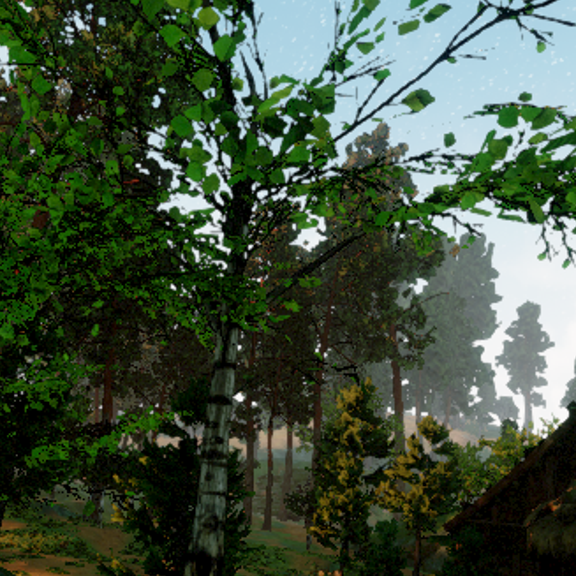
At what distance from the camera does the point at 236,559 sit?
14.4 metres

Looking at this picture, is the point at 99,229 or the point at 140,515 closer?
the point at 99,229

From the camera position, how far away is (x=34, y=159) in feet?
23.7

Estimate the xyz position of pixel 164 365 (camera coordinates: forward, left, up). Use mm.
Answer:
(58434, 13402, -8407)

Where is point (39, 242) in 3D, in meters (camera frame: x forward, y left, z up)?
(4.20, 1.93, 0.35)

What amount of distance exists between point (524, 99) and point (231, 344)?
6.10m

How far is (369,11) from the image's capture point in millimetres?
8695

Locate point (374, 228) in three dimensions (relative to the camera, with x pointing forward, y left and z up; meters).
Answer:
(8.10, -1.12, 0.78)

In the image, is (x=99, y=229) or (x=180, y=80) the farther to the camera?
(x=180, y=80)

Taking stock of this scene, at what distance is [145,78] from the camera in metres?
41.2

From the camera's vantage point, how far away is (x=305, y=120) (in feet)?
23.4

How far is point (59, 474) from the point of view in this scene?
59.9 feet

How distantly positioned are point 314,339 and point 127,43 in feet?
126

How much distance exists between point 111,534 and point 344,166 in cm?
5474

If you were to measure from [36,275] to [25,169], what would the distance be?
3949mm

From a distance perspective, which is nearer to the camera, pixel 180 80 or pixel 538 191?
pixel 538 191

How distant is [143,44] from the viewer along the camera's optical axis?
133 ft

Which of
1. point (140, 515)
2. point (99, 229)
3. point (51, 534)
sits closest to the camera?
point (99, 229)

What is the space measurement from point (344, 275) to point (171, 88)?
29.3 m

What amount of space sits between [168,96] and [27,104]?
117 feet

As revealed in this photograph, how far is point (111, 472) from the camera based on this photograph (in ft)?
103

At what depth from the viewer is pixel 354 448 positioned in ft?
117

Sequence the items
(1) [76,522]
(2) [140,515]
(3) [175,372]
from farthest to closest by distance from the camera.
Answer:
(3) [175,372] → (1) [76,522] → (2) [140,515]
